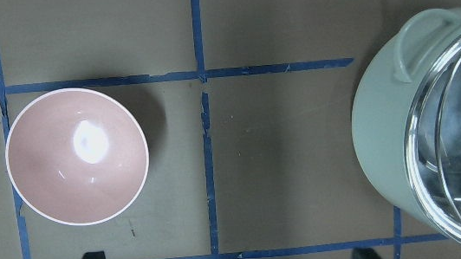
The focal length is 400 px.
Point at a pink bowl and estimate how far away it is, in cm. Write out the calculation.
Location: (77, 147)
Edge pixels: (77, 88), (77, 224)
Span in the image = 224 - 88 = 136 px
Physical span ≈ 14.7 cm
Distance = focal length × physical span / span in the image = 400 × 14.7 / 136 = 43.2 cm
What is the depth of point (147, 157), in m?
0.419
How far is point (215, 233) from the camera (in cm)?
51.0
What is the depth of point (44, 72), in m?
0.471
